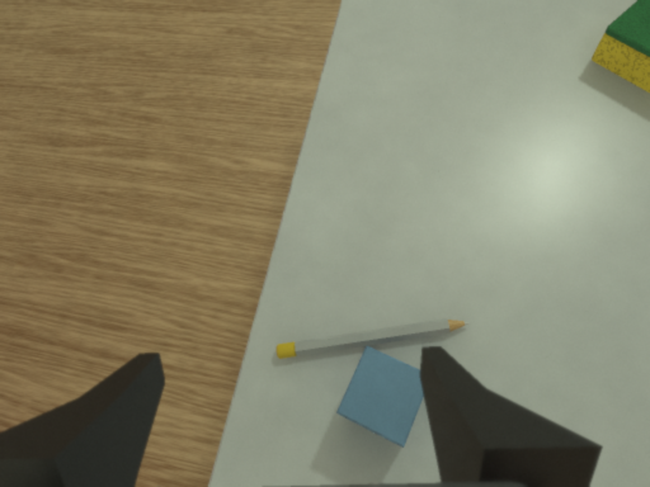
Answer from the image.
distance point (621, 401) and point (27, 280)
(in cm) Digits only.
Answer:
150.3
Depth-wise, which is further back, point (20, 401) or point (522, 52)?
Answer:
point (20, 401)
point (385, 218) or point (621, 401) nearer to camera
Answer:
point (621, 401)
How far into the scene is the block at (384, 396), counting from the camera, in cm? Digits only.
Answer:
25.2
What distance is point (27, 280) from the camera at, in cm? Digits only.
Answer:
133.7
What's the depth of point (23, 249) in this frame, in cm? Digits only.
Answer:
138.5
Say whether point (441, 337) is located less than 20 cm from the camera that shot this. Return a boolean.
Answer:
False
